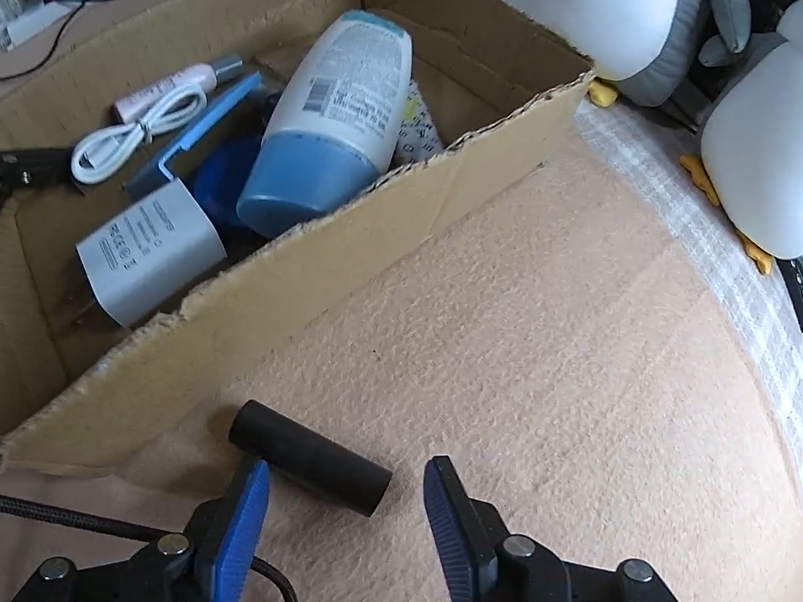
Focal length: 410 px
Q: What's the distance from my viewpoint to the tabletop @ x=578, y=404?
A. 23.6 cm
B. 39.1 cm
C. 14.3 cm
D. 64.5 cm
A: C.
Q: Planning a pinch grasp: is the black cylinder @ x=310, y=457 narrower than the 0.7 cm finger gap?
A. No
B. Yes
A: A.
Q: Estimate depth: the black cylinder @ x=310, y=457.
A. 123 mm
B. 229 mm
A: A.
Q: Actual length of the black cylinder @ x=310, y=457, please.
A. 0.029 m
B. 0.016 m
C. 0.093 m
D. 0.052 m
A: D.
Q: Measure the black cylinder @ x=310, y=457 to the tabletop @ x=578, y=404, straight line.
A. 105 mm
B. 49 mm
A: A.
